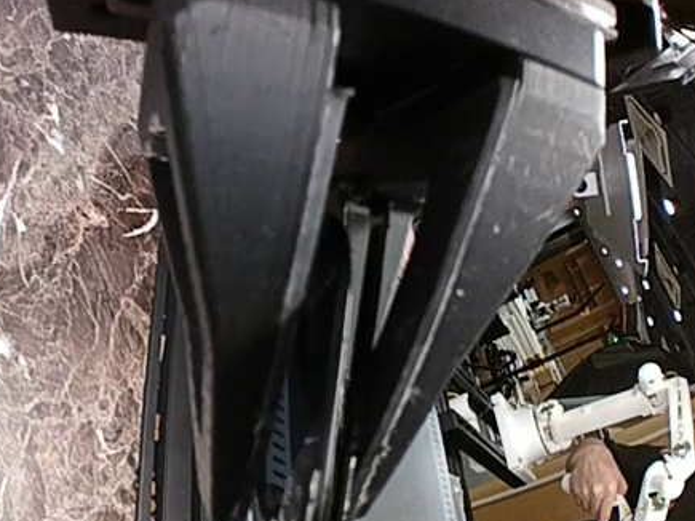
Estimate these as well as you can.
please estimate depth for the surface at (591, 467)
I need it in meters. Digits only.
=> 0.917
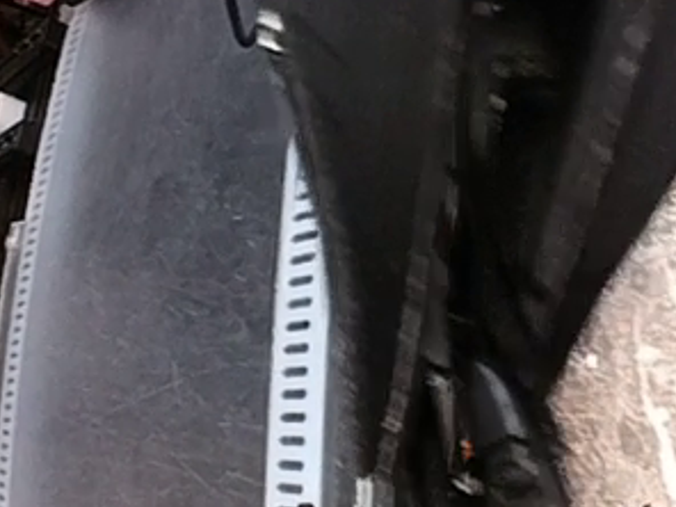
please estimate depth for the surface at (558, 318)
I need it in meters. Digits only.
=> 0.094
